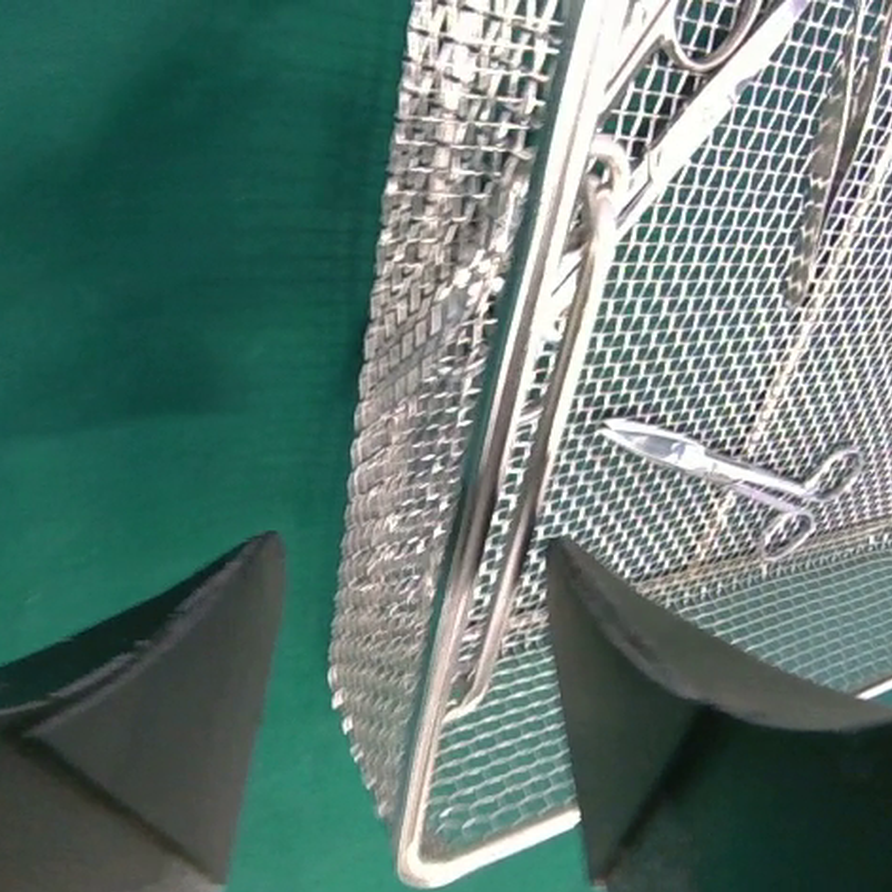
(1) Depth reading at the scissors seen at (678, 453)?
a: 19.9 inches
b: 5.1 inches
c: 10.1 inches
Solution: c
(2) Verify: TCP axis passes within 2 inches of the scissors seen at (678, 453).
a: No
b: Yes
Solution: a
